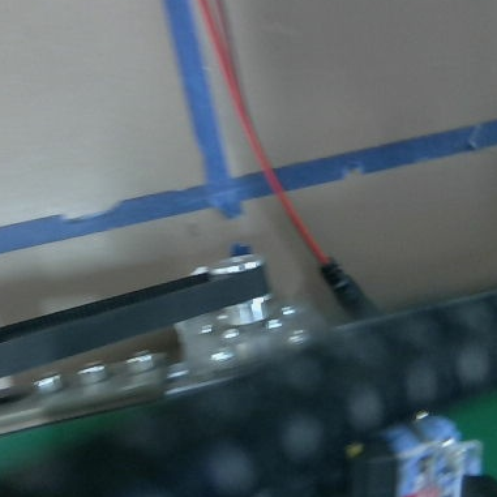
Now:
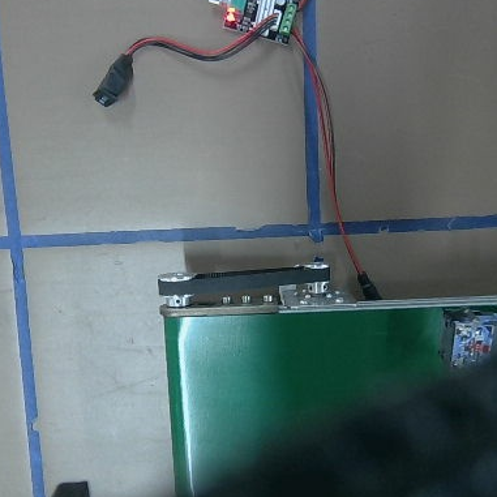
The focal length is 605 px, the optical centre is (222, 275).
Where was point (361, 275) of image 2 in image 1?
[328, 267]
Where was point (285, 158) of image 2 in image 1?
[134, 58]
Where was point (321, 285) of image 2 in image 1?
[253, 305]
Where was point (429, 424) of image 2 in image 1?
moved
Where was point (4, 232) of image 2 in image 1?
out of view
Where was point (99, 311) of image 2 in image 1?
out of view
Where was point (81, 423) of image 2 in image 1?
out of view
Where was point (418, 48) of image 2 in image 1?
out of view
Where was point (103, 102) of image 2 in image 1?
out of view
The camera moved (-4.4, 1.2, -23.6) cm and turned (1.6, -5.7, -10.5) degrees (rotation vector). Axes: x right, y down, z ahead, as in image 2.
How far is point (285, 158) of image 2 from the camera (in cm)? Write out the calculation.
Same point in image 1: (134, 58)
Lens distortion: small
Corrected for the turn = (134, 58) rotated by (-1.6, 5.7, 10.5) degrees = (234, 71)
Parallax in y = 71 - 158 = -87 px
Pixels from centre = 71 - 275 = -204 px
Depth = (focal length · move down - pixels from centre · move ahead) / parallax = (605 · 1.2 - (-204) · (-23.6)) / (-87) = (726 - 4814.4) / (-87) = -4088.4 / (-87) = 47.0 cm
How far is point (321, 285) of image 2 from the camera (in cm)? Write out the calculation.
Same point in image 1: (253, 305)
Lens distortion: small
Corrected for the turn = (253, 305) rotated by (-1.6, 5.7, 10.5) degrees = (306, 333)
Parallax in y = 333 - 285 = 48 px
Pixels from centre = 333 - 275 = 58 px
Depth = (focal length · move down - pixels from centre · move ahead) / parallax = (605 · 1.2 - 58 · (-23.6)) / 48 = (726 - (-1368.8)) / 48 = 2094.8 / 48 = 43.6 cm
